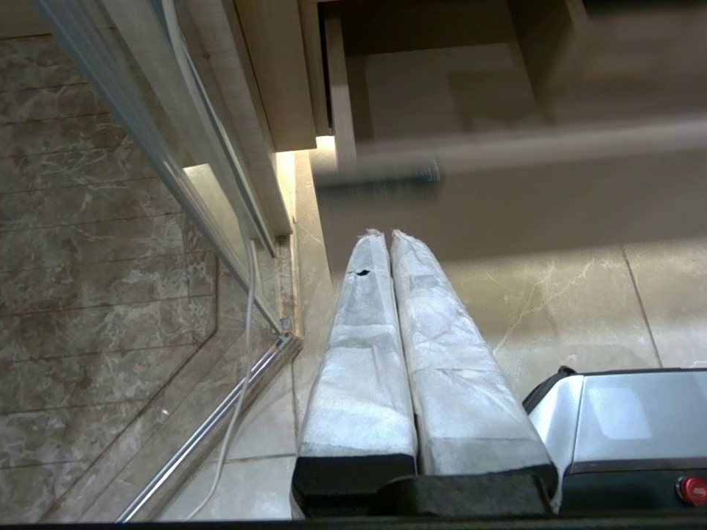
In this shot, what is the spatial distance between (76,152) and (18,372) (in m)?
0.362

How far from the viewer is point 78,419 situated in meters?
0.608

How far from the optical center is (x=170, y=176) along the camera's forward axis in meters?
0.273

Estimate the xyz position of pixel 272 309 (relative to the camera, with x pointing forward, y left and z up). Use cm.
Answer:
(64.7, 11.7, -6.3)

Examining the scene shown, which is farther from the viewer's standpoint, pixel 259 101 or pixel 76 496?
pixel 76 496

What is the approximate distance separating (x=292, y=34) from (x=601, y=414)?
0.483 m

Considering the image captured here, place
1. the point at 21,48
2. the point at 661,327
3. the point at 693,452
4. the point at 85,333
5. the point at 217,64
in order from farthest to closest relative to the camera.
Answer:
the point at 21,48 > the point at 661,327 > the point at 85,333 > the point at 693,452 > the point at 217,64

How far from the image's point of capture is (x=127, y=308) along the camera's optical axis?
0.676 metres

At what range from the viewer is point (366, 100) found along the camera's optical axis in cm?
58.4

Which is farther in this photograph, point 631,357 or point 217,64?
point 631,357

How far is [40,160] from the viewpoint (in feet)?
2.484

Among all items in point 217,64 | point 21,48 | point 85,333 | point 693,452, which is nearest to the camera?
point 217,64

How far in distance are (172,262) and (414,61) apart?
0.450m

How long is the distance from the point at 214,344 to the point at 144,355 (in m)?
0.097

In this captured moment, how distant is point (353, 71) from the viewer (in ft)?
1.950

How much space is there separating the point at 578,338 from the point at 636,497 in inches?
11.86

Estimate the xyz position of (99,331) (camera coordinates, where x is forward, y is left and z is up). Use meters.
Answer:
(0.657, 0.369, -0.096)

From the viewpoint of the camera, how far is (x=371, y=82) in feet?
1.939

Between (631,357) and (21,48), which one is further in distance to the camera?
(21,48)

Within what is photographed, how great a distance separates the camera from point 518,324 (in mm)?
729

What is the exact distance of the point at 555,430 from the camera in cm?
47.7

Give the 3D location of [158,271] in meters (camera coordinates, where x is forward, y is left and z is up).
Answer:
(0.703, 0.301, -0.012)

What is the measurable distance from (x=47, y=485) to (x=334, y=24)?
64.5cm
